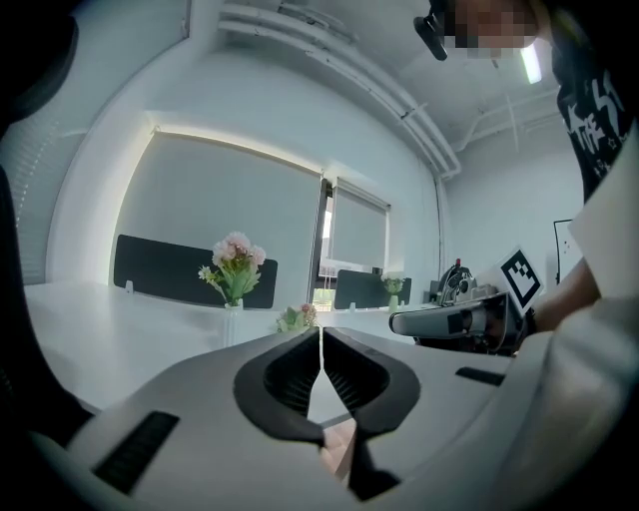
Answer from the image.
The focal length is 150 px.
Pixel x=260, y=206 is at a depth of 33.2 in.
The camera depth at pixel x=231, y=293 is 12.5 in.
For pixel x=227, y=320 versus pixel x=317, y=299, closer to the camera is pixel x=227, y=320.
Pixel x=244, y=195 appears at a camera distance of 31.5 in.
Measured point to point, pixel x=317, y=299 and pixel x=227, y=320 are 33.7 in apart.
With pixel x=323, y=244 set to zero depth, pixel x=446, y=228 sits at 25.2 in.
In the real scene, pixel x=260, y=206 and pixel x=244, y=195 are separated by 4.5 in, point to point.
